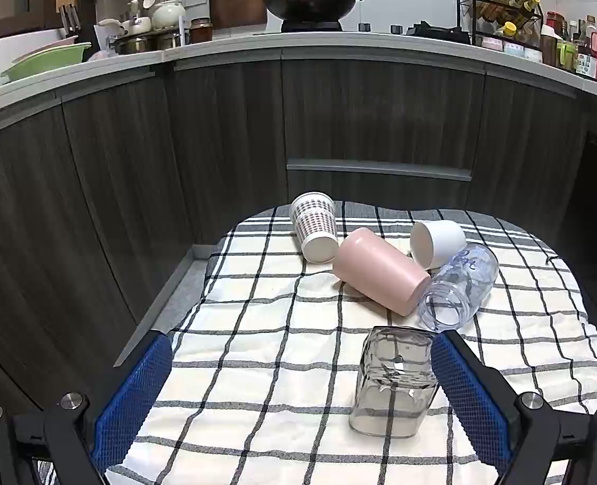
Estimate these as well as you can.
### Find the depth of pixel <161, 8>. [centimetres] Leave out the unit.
106

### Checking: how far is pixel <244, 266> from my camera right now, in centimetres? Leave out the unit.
47

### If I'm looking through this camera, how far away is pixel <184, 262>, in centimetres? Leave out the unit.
118

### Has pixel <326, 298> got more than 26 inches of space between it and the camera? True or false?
False.

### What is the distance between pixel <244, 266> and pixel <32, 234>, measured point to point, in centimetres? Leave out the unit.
45

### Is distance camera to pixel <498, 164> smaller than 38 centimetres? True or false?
False.

